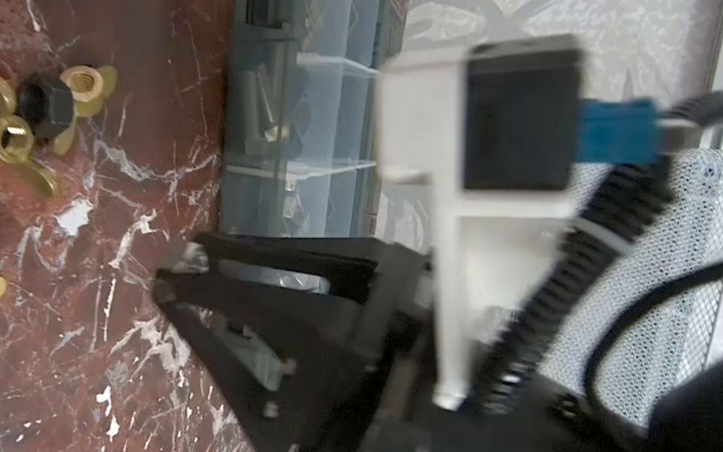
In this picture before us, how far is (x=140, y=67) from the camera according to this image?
0.799 ft

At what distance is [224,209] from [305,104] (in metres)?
0.096

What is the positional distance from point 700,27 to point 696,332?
13.20 inches

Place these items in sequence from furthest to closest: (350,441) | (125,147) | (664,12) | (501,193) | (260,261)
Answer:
(664,12) > (125,147) > (260,261) > (350,441) > (501,193)

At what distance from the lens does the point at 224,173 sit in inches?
13.01

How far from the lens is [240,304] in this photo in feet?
0.545

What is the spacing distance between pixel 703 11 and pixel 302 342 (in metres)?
0.743

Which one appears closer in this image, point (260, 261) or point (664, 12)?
point (260, 261)

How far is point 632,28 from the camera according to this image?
738mm

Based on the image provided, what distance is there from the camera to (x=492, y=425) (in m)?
0.165

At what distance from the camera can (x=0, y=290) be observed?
0.552ft

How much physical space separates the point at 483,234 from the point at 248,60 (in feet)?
0.729

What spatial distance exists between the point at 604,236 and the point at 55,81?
0.187 meters

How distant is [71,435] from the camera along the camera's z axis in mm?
230

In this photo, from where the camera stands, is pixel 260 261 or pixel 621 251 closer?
pixel 621 251

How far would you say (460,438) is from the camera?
16.2 cm

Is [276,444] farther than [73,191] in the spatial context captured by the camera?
No

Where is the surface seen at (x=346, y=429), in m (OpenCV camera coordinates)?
(-0.006, 0.059, 0.158)

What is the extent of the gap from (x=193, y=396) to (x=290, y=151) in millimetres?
183

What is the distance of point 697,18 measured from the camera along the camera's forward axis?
0.723 m

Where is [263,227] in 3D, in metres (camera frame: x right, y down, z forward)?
(-0.065, 0.001, 0.324)

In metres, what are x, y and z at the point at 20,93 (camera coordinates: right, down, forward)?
(-0.135, -0.050, 0.176)

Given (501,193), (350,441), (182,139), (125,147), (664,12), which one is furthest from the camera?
(664,12)
